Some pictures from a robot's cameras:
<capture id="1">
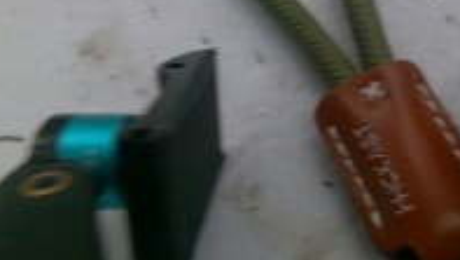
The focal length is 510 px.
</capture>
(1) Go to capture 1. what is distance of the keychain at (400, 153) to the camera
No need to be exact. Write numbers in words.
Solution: Nine centimetres.
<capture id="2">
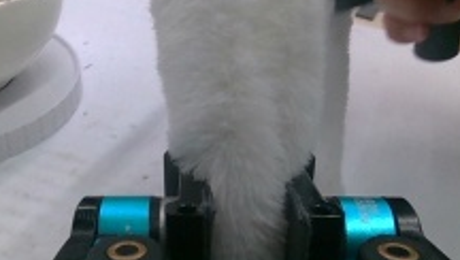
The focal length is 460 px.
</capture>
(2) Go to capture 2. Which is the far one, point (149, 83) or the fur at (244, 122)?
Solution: Point (149, 83).
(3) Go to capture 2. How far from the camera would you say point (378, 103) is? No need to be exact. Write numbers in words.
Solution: Thirty-four centimetres.
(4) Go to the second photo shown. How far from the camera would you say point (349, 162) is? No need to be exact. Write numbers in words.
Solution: Twenty-seven centimetres.
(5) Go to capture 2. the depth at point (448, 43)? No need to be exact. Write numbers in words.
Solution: Twenty-five centimetres.
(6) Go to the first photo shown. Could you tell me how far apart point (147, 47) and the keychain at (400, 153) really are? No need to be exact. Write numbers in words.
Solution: Six centimetres.
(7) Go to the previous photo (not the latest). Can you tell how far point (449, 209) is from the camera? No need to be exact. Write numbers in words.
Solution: Eight centimetres.
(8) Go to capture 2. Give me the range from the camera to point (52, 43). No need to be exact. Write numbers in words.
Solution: Thirty-one centimetres.
